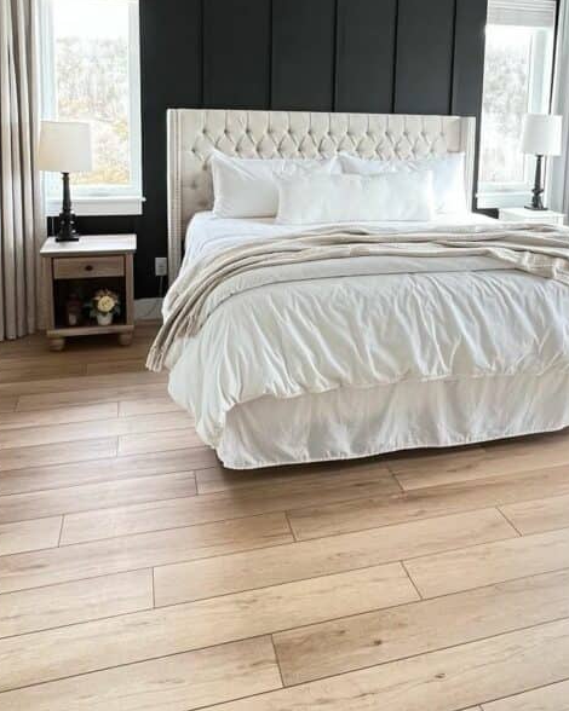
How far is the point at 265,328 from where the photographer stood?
301 centimetres

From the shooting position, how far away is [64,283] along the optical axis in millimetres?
5106

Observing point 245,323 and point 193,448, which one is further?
point 193,448

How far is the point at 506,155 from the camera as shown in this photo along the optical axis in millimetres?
6123

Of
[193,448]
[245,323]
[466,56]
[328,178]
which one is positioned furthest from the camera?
[466,56]

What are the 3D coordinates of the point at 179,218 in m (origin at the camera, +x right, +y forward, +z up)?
(-0.67, 5.37, 0.88)

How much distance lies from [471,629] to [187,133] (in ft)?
12.9

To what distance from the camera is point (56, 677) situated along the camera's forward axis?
82.2 inches

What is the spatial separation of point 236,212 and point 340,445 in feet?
7.01

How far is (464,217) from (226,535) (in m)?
3.10

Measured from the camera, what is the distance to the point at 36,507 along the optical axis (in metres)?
3.01

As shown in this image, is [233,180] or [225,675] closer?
[225,675]

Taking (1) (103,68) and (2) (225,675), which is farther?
(1) (103,68)

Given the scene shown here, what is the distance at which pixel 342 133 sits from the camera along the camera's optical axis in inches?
219

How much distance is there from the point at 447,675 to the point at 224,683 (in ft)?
1.87

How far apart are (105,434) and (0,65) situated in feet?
8.07

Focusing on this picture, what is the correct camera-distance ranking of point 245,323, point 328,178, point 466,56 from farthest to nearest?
point 466,56 > point 328,178 > point 245,323

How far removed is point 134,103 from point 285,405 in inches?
117

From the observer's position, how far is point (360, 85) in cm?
563

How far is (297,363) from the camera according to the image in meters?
3.02

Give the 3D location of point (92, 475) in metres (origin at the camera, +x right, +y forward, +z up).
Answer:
(-0.75, 3.27, -0.47)

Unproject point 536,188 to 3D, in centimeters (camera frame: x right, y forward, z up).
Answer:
(184, 588, 122)

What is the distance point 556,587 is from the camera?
2.45 meters
